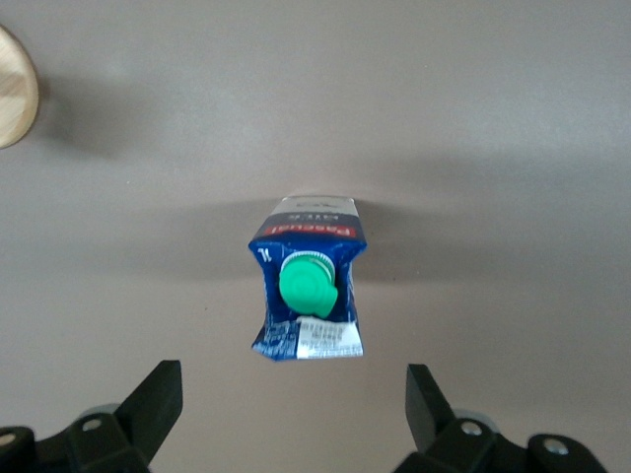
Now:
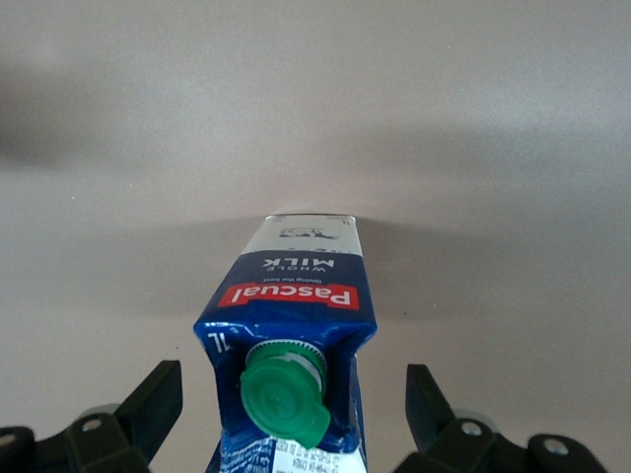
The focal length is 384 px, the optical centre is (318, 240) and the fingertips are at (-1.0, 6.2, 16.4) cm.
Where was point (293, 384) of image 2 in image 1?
[314, 275]
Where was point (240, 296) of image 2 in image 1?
[276, 230]
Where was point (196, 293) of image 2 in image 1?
[225, 260]
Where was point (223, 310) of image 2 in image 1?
[266, 237]
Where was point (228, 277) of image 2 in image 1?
[264, 224]
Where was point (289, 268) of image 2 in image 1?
[307, 219]
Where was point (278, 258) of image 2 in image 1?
[298, 215]
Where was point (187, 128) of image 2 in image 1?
[222, 127]
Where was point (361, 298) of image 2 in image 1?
[357, 232]
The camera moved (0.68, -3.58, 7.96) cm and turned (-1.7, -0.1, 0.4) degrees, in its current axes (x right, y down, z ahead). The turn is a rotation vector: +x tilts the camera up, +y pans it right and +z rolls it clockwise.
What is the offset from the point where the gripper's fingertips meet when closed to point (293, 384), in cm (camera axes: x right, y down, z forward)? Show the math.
In image 1: (314, 275)
Lens distortion: small
Corrected for the turn = (314, 275) rotated by (1.7, 0.1, -0.4) degrees = (315, 264)
Shift in y = 264 - 384 = -120 px
Pixels from centre = 264 - 240 = 24 px
Depth = (focal length * move down - pixels from centre * move ahead) / shift = (384 * (-3.58) - 24 * 7.96) / (-120) = (-1374.72 - 191.04) / (-120) = -1565.76 / (-120) = 13.0 cm
Right of the camera = (x - centre x) * depth / focal length = (293 - 318) * 13.0 / 384 = -0.8 cm
Down from the camera = (y - centre y) * depth / focal length = (384 - 240) * 13.0 / 384 = 4.9 cm
From the fingertips = (right, down, depth) - fingertips = (-0.8, 4.9, 13.0) - (-1.0, 6.2, 16.4) = (0.2, -1.3, -3.4) cm
Between the fingers? maybe
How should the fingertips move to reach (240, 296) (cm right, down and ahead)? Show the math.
In image 1: (276, 230)
Lens distortion: small
Corrected for the turn = (276, 230) rotated by (1.7, 0.1, -0.4) degrees = (277, 219)
Shift in y = 219 - 296 = -77 px
Pixels from centre = 219 - 240 = -21 px
Depth = (focal length * move down - pixels from centre * move ahead) / shift = (384 * (-3.58) - (-21) * 7.96) / (-77) = (-1374.72 - (-167.16)) / (-77) = -1207.56 / (-77) = 15.7 cm
Right of the camera = (x - centre x) * depth / focal length = (240 - 318) * 15.7 / 384 = -3.2 cm
Down from the camera = (y - centre y) * depth / focal length = (296 - 240) * 15.7 / 384 = 2.3 cm
From the fingertips = (right, down, depth) - fingertips = (-3.2, 2.3, 15.7) - (-1.0, 6.2, 16.4) = (-2.2, -3.9, -0.7) cm
Between the fingers? no
